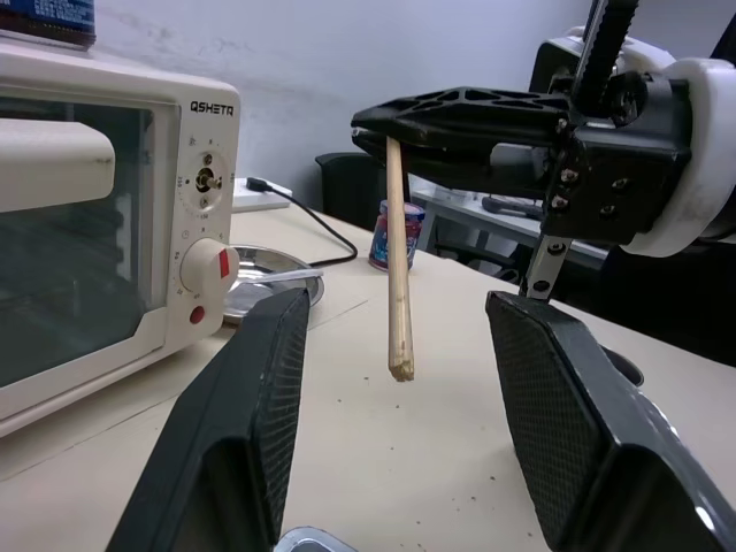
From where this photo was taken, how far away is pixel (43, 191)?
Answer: 16.5 centimetres
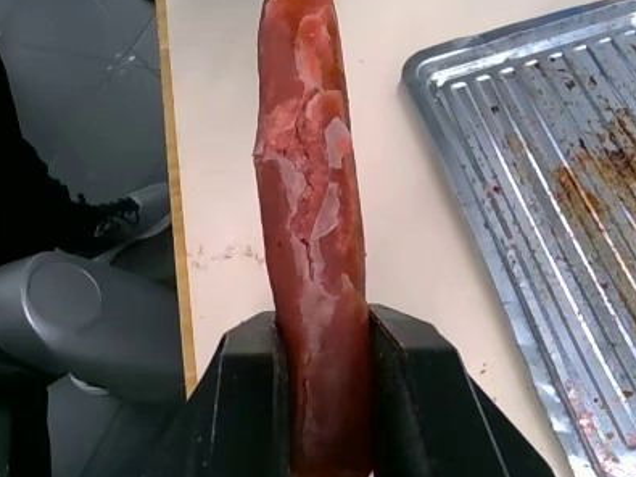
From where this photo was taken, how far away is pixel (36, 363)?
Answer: 42.3 centimetres
